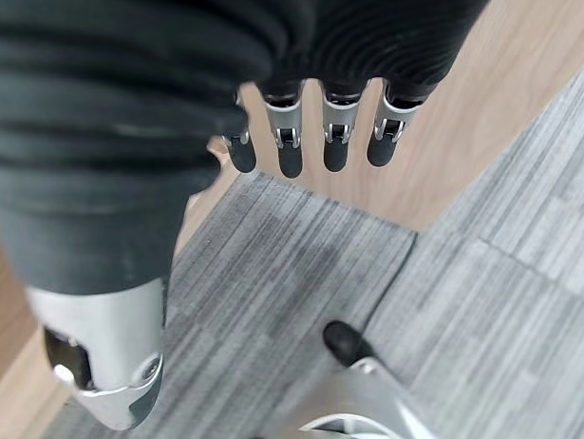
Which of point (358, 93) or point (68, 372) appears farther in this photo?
point (358, 93)

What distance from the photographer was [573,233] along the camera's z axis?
0.61 meters

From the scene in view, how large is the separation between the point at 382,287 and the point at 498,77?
442mm

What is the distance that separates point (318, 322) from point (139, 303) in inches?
22.84

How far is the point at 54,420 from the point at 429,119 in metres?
0.88

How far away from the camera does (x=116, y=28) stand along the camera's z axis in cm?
4.1

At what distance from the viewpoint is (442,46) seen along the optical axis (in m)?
0.07

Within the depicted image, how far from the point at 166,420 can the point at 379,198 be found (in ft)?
2.00

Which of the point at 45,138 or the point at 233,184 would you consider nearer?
the point at 45,138

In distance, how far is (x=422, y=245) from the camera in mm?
626

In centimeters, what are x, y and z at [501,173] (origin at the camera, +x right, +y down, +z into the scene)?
(43.8, -9.5, 65.1)

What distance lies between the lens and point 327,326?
0.60 m

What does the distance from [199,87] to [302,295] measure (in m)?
0.60

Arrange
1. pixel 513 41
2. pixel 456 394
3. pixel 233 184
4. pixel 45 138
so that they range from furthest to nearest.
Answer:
pixel 233 184 → pixel 456 394 → pixel 513 41 → pixel 45 138

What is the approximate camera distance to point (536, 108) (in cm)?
25.9

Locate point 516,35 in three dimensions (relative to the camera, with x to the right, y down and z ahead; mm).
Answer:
(154, -126, 216)

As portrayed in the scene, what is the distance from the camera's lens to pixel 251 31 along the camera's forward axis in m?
0.06

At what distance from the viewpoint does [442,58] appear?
3.10 inches

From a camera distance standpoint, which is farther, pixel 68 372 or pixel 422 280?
pixel 422 280

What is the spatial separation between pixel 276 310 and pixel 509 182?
55.2 centimetres

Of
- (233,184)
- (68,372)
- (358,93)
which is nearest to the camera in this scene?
(68,372)

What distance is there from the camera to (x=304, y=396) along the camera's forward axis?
57.2 centimetres

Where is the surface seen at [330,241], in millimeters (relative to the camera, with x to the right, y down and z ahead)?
(84, 49, 645)
